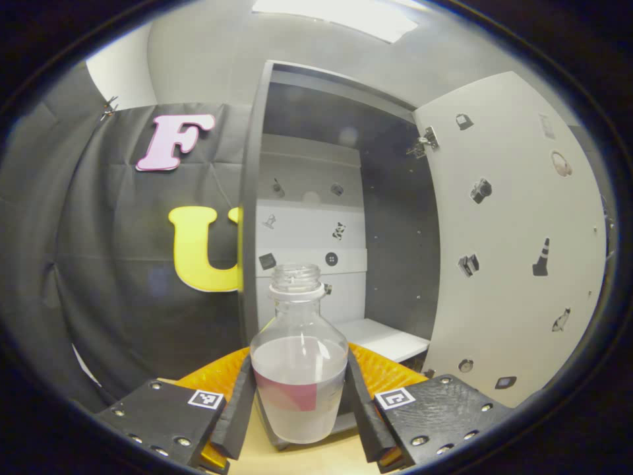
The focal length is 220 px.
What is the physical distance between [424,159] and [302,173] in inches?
13.89

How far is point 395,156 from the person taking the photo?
1.692 ft

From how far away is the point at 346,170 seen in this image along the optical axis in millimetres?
665

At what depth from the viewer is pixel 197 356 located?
54.7 centimetres

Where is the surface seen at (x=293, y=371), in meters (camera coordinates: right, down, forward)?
(-0.011, 0.080, 0.089)

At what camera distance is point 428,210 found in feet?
1.398

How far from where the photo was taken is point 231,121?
77.2 centimetres

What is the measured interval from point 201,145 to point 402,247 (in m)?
0.854

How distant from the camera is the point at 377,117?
0.446 metres

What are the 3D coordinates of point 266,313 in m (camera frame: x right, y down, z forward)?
(-0.128, 0.223, 0.503)

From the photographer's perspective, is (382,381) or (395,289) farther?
(395,289)

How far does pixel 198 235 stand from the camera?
0.633m

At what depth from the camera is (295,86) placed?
318mm

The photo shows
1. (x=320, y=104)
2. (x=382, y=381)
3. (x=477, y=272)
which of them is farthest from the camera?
(x=320, y=104)

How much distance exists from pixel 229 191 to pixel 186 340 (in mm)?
637

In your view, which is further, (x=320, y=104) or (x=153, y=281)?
(x=153, y=281)

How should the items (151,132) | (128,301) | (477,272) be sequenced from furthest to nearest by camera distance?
(151,132), (128,301), (477,272)

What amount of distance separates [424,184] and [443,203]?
8.0cm

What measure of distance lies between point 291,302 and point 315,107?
0.500 m

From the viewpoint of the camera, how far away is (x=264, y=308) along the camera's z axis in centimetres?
50.3

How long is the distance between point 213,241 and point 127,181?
19.09 inches

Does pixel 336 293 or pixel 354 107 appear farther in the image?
pixel 336 293

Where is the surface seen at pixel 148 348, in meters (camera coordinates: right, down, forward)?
(-0.593, 0.453, 0.471)
